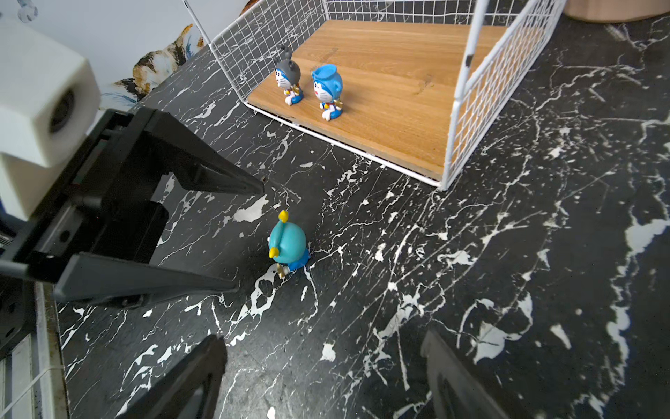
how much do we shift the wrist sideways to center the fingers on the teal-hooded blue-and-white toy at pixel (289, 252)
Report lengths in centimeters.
With respect to the gripper tips, the lateral displacement of the teal-hooded blue-and-white toy at pixel (289, 252) is 2.6 centimeters to the left.
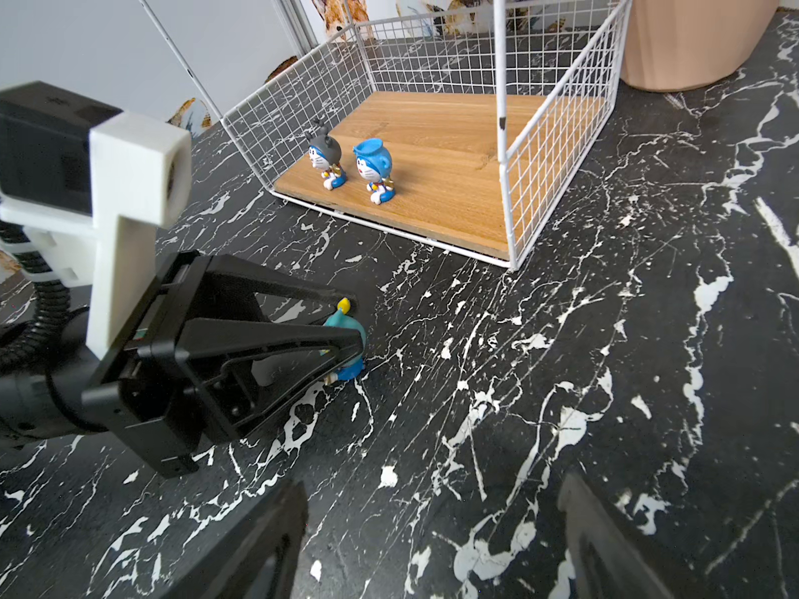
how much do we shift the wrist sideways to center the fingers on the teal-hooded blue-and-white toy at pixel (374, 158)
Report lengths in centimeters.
With respect to the gripper tips, the lateral displacement of the teal-hooded blue-and-white toy at pixel (374, 158) is 5.1 centimeters to the left.
